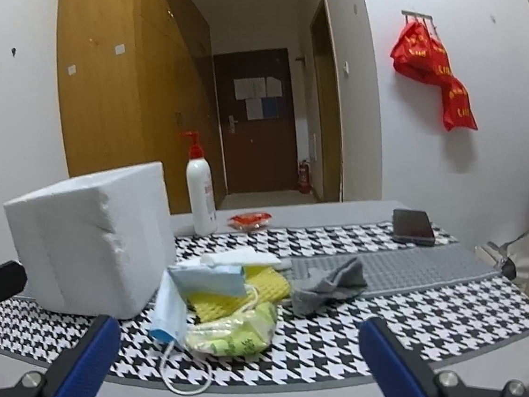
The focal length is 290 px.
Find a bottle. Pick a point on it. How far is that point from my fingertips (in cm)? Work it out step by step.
Where the fingertips would meet: pixel (241, 314), depth ≈ 12.9 cm
Bottle: pixel (197, 170), depth ≈ 51.4 cm
Ahead = object depth − fingertip depth = 51.4 − 12.9 = 38.5 cm
Right of the fingertips ≈ -7.7 cm
Down from the fingertips ≈ -15.4 cm
Distance = √(ahead² + right² + down²) = √(38.5² + (-7.7)² + (-15.4)²) = 42.2 cm
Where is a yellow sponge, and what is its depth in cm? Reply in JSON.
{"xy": [270, 285], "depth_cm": 33.3}
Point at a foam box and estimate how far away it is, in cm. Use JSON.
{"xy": [93, 240], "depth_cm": 27.8}
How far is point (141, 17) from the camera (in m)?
1.31
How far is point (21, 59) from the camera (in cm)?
102.1
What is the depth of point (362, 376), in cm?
20.5
